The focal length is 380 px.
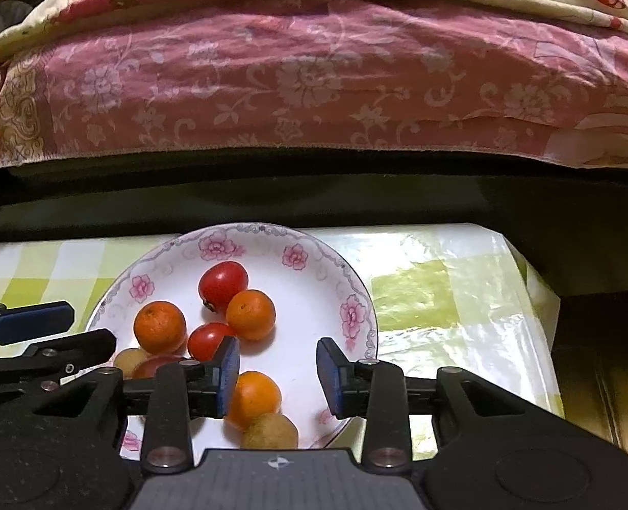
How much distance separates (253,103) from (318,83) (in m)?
0.048

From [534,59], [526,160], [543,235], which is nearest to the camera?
[534,59]

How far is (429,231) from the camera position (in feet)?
0.927

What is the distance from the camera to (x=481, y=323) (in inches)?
8.95

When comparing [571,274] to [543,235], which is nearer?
[543,235]

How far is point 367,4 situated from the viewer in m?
0.222

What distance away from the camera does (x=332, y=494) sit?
0.046 m

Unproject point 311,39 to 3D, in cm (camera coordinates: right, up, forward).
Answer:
(0.1, 14.7, 22.7)

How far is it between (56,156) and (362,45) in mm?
275

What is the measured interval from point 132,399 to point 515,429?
0.293 ft

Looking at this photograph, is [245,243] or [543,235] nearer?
[245,243]

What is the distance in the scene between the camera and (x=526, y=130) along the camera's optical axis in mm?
241

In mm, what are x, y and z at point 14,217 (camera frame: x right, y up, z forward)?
(-314, 40, 304)

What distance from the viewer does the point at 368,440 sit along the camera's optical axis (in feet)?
0.211

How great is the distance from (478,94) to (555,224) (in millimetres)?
138

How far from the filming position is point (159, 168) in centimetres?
28.7

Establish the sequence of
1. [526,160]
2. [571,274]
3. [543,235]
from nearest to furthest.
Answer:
1. [526,160]
2. [543,235]
3. [571,274]

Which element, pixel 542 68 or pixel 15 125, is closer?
pixel 542 68

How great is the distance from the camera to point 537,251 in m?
0.300

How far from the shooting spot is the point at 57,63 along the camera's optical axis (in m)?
0.239

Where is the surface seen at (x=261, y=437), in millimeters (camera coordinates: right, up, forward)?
(-23, -85, 160)

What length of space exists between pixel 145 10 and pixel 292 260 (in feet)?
0.770

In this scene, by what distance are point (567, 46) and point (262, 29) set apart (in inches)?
9.19
